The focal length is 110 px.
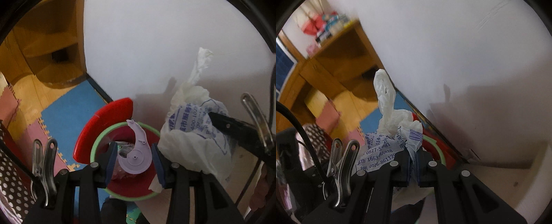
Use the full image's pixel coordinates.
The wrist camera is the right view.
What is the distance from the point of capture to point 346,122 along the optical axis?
1077 millimetres

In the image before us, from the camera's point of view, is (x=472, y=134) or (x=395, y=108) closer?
(x=472, y=134)

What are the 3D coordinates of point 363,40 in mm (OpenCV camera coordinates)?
(-305, -459, 469)

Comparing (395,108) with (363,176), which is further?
(395,108)

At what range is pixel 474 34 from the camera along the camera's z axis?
0.094 m

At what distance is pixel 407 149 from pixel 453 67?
182mm

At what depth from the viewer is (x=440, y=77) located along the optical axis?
0.861 feet

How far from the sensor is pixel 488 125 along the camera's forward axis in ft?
0.694

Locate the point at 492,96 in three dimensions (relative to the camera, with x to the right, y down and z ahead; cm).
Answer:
(14.2, -3.4, 14.8)

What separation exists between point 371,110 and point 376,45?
0.710m

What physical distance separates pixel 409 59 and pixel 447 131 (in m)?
0.423

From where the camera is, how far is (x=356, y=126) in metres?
1.024

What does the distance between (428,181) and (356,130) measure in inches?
44.27

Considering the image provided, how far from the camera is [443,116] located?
18.34 inches

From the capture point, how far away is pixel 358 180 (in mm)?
58

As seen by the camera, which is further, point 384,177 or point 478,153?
point 478,153

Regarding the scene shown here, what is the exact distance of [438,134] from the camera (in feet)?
2.688
